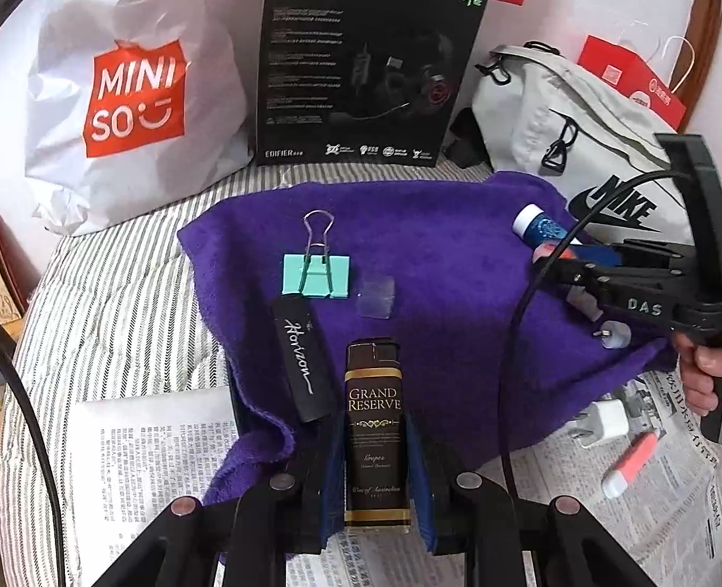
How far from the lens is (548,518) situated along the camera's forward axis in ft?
0.178

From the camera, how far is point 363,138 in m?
0.329

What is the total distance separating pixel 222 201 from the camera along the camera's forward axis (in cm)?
21.5

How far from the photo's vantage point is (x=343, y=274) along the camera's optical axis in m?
0.206

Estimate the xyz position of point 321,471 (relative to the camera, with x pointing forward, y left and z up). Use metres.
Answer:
(0.076, 0.011, -0.046)

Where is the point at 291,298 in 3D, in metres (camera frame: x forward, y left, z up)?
(0.193, 0.041, -0.002)

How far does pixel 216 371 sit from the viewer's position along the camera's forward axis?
0.564 ft

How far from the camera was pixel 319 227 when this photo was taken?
9.50 inches

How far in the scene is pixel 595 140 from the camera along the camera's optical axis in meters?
0.267

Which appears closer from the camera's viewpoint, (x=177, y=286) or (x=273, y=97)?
(x=177, y=286)

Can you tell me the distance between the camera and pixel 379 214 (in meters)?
0.260

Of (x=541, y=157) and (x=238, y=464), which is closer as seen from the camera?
(x=238, y=464)

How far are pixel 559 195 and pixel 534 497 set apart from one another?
0.299 metres

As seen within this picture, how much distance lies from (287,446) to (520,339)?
16.9 centimetres

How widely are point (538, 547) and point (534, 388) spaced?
14.9 centimetres

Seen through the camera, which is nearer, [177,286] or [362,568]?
[362,568]

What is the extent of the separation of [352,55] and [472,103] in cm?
18.6

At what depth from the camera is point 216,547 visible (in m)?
0.055

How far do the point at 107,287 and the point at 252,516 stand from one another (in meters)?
0.233

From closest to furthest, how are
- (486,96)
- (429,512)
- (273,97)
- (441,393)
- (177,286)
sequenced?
(429,512)
(441,393)
(177,286)
(273,97)
(486,96)

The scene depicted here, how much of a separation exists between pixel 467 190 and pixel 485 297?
4.34 inches

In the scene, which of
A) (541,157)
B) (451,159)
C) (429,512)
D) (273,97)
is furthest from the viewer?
(451,159)

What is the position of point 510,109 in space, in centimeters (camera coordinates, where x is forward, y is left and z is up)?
(31.2, -17.0, 22.2)
